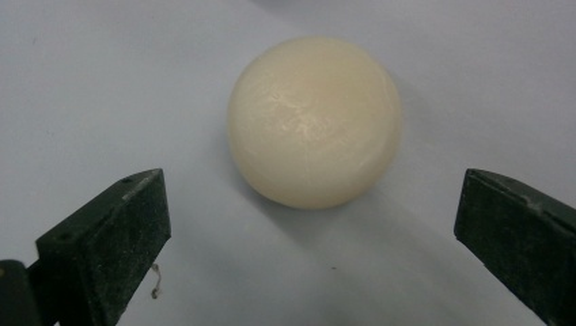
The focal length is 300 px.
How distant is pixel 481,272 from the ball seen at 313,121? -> around 0.091 meters
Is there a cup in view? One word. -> No
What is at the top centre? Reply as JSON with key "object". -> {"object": "cream-white ball"}
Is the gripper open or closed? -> The gripper is open.
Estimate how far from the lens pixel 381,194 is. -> around 0.128 meters
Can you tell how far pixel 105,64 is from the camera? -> around 0.160 meters
